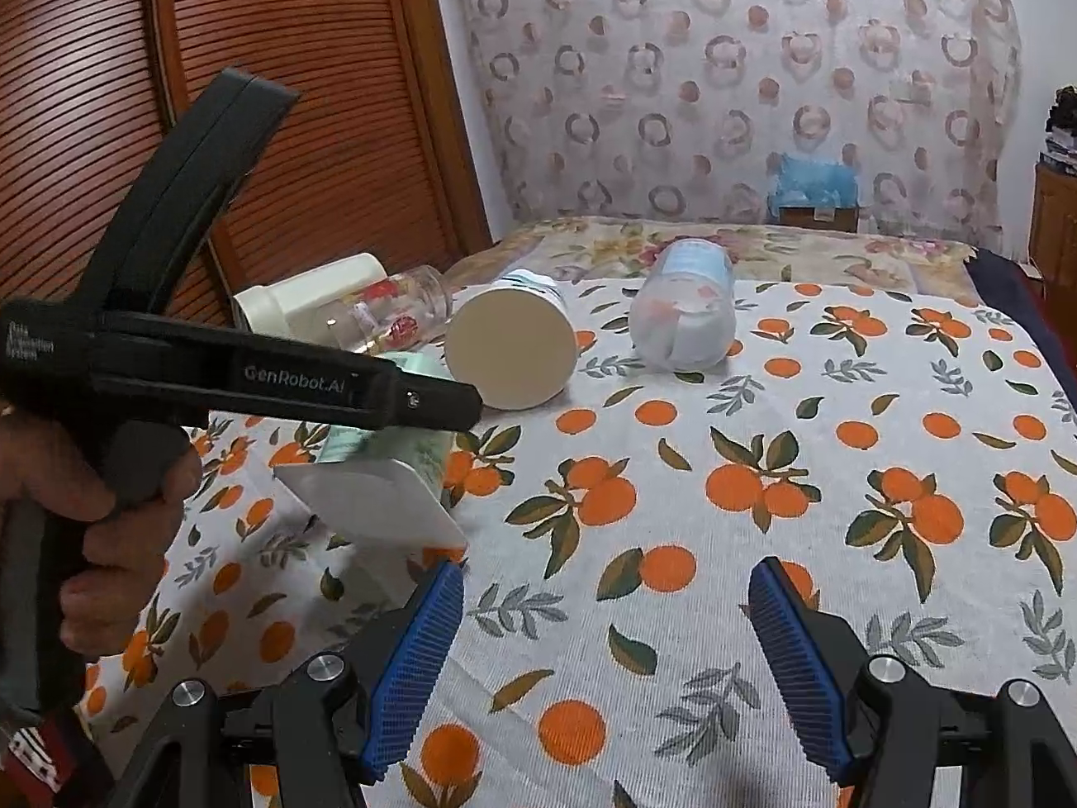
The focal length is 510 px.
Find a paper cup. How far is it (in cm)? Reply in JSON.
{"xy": [510, 341], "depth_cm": 26.2}
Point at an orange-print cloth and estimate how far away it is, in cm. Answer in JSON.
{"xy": [606, 781], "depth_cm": 12.5}
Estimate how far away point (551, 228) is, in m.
1.445
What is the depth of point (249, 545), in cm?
22.6
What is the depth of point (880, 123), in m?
1.493
